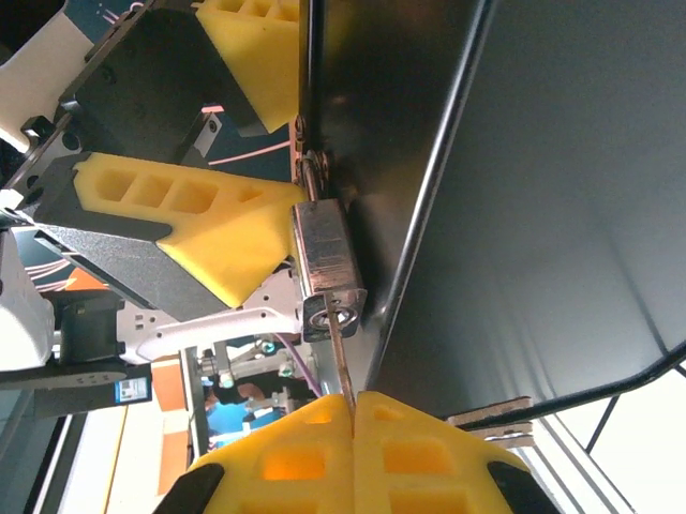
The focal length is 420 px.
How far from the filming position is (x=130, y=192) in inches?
4.58

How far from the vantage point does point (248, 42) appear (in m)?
0.16

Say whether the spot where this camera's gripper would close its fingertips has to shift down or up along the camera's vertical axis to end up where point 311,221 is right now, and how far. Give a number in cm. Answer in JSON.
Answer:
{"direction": "up", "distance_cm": 4.5}

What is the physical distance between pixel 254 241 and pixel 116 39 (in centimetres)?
10.3

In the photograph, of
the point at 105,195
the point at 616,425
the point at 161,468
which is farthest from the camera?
the point at 161,468

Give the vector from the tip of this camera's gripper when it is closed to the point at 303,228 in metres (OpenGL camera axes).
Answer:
(-0.012, 0.043, -0.018)

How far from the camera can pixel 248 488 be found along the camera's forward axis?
2.28 inches

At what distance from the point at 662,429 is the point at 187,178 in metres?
0.26

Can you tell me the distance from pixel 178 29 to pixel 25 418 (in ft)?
12.50

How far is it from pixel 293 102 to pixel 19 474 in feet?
12.13

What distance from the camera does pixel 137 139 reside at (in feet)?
0.53

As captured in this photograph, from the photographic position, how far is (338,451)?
0.07m

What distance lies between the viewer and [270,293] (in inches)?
17.52

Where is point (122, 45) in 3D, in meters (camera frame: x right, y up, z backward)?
(-0.079, 0.078, -0.151)

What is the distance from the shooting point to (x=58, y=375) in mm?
407

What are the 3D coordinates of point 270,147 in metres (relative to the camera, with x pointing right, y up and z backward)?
(-0.120, 0.190, -0.704)

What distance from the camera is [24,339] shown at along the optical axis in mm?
347

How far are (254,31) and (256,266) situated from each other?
0.10 m

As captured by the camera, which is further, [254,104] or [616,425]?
[616,425]

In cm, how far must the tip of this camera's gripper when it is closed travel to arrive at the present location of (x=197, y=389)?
102.8

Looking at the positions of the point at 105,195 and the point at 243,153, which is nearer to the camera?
the point at 105,195

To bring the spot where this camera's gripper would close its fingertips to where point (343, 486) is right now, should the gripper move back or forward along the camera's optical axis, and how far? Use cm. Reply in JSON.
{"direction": "back", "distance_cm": 3.5}

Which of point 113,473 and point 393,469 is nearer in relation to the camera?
point 393,469

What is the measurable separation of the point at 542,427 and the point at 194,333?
33.3 centimetres

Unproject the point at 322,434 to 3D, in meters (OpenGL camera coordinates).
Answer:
(-0.004, -0.029, -0.072)

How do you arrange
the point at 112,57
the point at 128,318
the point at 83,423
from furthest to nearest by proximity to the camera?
the point at 83,423
the point at 128,318
the point at 112,57

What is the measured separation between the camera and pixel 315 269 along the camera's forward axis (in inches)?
4.39
